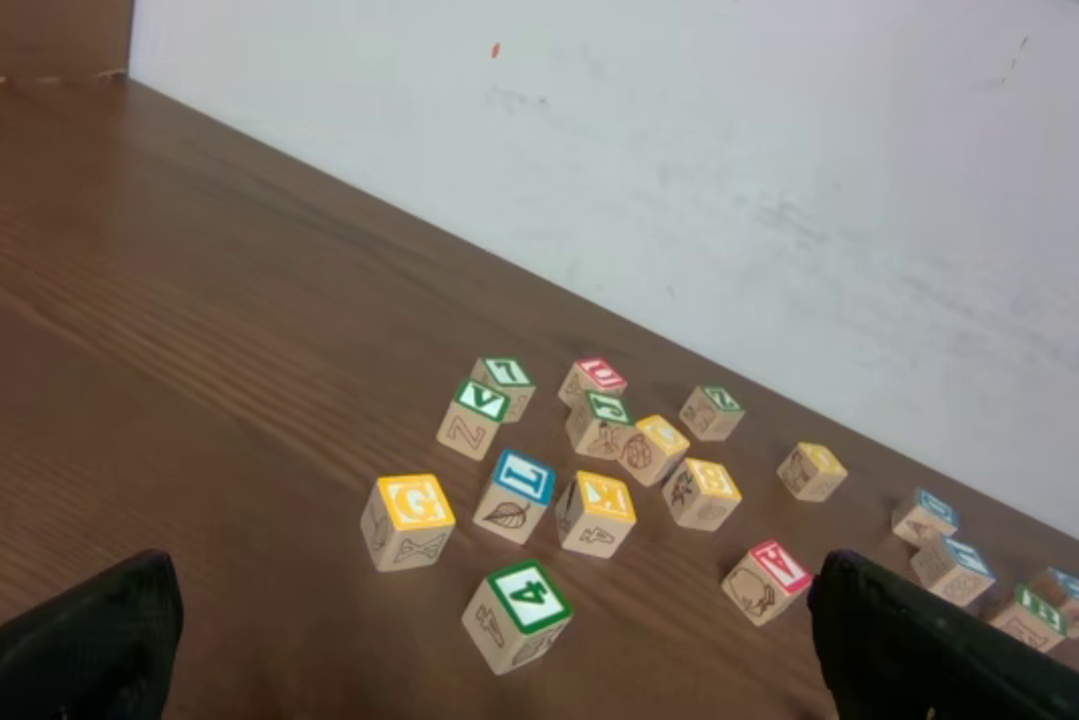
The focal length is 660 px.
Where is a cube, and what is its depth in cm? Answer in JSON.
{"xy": [519, 610], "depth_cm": 26.6}
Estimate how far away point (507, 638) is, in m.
0.264
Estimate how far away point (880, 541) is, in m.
0.468
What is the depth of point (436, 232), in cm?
62.2
